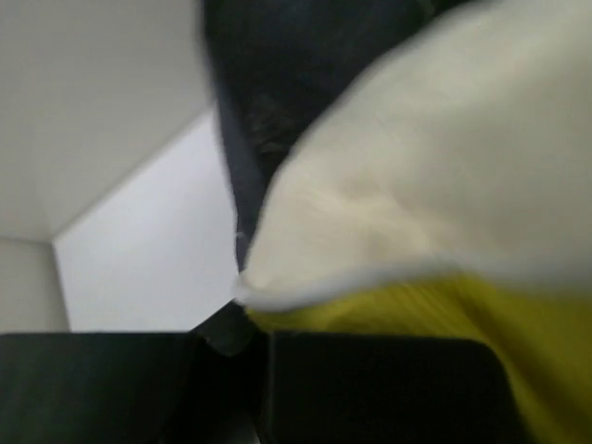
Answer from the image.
Is the surface at 495,385 nearer to the camera than the surface at 186,330, or the other way round? Format: JSON
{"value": "surface at 495,385"}
Give me the depth of the surface at 176,69. Measure in inches. Format: JSON
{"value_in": 19.3}
Report the depth value at the surface at 194,82. Measure in inches. Format: JSON
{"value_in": 20.6}
distance from camera to the surface at 169,146? Measure in inches. Format: JSON
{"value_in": 21.9}
